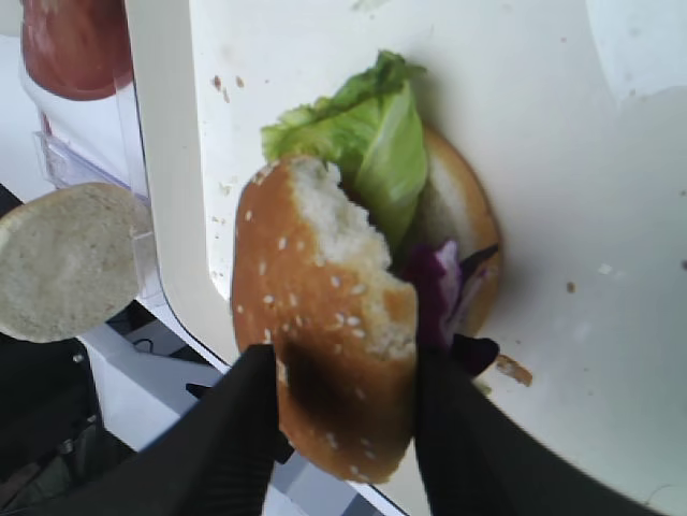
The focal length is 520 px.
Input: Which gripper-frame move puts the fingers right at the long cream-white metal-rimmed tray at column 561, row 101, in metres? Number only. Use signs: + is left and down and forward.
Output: (-0.055, -0.058, 0.038)
